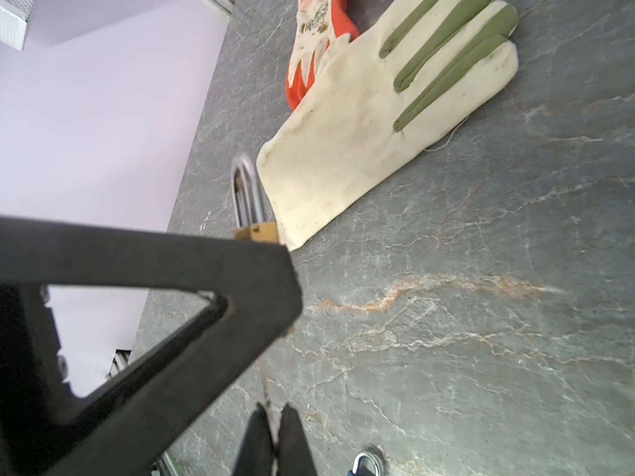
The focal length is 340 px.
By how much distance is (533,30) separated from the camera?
0.241 m

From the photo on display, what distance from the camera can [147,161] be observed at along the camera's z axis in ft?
2.048

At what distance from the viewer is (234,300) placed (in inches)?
2.59

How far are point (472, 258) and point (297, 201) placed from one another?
6.96 inches

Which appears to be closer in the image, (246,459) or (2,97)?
(246,459)

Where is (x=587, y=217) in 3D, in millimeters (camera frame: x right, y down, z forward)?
(138, -10, 198)

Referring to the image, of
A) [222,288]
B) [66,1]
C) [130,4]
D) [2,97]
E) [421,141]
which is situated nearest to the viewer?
[222,288]

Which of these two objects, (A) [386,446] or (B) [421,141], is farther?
(B) [421,141]

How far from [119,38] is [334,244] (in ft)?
1.895

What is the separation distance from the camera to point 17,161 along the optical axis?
49.4 centimetres

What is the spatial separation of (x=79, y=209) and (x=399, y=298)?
0.579m

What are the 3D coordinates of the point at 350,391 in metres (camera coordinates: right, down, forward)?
(0.023, 0.109, 0.266)

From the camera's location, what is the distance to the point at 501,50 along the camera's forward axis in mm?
234

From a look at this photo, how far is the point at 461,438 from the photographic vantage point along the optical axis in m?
0.210

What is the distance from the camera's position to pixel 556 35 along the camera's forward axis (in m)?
0.231

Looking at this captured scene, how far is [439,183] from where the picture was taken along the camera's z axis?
10.22 inches

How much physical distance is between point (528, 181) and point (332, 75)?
0.190 metres

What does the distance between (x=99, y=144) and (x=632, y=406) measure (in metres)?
0.706

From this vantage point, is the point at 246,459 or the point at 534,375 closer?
the point at 246,459

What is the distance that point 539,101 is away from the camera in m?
0.228

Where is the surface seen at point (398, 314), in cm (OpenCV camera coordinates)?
(5.6, 5.2, 25.5)

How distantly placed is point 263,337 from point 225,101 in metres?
0.581

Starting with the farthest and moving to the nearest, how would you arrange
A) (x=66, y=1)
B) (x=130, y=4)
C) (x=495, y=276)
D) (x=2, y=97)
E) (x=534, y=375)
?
(x=130, y=4) > (x=66, y=1) > (x=2, y=97) > (x=495, y=276) > (x=534, y=375)
